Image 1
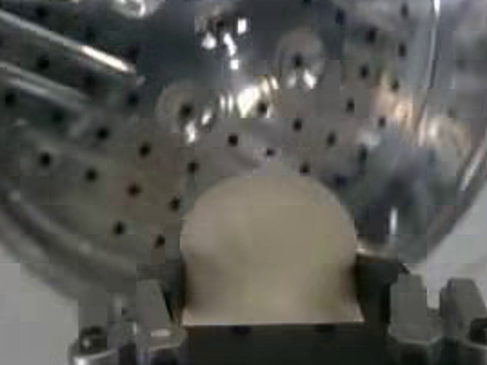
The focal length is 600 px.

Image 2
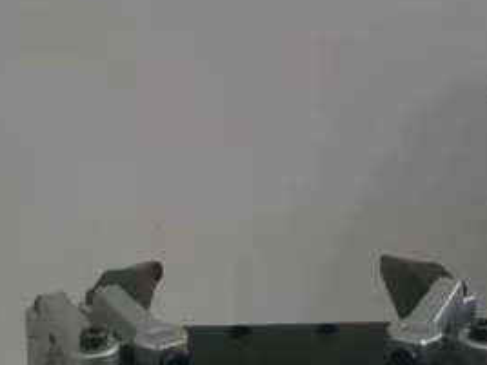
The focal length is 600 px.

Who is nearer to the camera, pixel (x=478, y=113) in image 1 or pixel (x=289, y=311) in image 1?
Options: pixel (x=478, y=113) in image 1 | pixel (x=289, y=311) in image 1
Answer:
pixel (x=289, y=311) in image 1
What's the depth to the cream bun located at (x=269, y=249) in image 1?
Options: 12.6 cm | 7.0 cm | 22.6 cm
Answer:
22.6 cm
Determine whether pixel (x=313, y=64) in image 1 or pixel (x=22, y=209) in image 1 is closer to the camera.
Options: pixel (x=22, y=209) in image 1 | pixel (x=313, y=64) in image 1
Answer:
pixel (x=22, y=209) in image 1
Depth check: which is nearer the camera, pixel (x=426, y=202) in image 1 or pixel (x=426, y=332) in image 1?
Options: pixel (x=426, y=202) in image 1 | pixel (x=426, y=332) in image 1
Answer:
pixel (x=426, y=332) in image 1
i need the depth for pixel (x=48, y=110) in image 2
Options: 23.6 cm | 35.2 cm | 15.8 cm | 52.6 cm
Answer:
52.6 cm
